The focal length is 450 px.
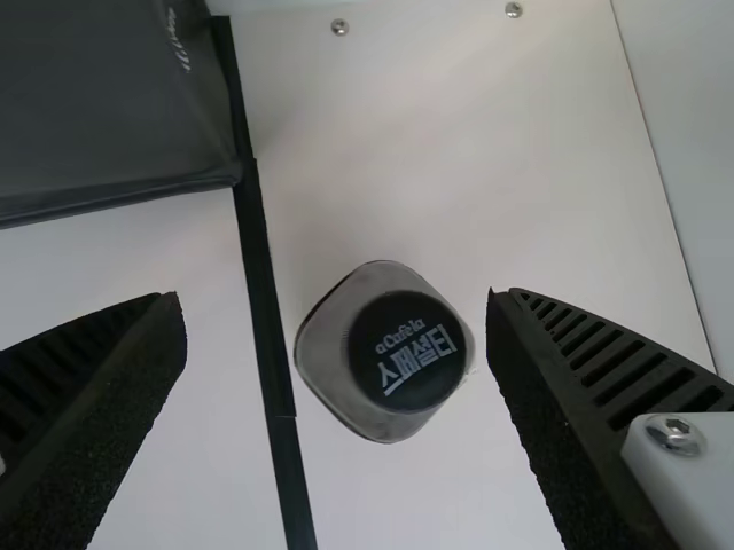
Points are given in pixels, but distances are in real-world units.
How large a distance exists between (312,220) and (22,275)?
19.1cm

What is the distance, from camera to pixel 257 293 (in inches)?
11.85

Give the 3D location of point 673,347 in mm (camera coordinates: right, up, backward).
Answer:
(224, -54, -326)

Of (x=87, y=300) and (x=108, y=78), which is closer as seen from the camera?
(x=108, y=78)

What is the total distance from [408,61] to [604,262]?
0.689ft

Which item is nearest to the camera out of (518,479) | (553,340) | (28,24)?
(553,340)

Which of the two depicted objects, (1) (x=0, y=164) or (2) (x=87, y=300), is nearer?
(1) (x=0, y=164)

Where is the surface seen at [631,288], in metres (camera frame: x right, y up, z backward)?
(0.194, -0.010, -0.329)

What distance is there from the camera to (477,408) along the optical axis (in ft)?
1.00

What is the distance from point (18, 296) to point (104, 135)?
0.471ft

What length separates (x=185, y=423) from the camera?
28.4cm

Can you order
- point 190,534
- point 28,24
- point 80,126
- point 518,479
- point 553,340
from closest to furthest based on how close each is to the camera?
point 553,340
point 28,24
point 80,126
point 190,534
point 518,479

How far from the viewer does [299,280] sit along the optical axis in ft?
1.00

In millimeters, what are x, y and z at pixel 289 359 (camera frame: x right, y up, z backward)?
(-51, -56, -296)

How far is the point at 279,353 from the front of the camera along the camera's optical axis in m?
0.30

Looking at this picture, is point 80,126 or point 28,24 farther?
point 80,126

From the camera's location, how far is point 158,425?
0.926 ft

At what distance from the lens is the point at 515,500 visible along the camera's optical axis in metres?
0.30

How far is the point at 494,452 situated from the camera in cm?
30.0

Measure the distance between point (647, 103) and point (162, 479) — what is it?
0.44 m

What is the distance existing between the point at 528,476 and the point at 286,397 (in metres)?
0.17

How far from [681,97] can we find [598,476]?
0.36 m

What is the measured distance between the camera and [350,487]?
0.29 m
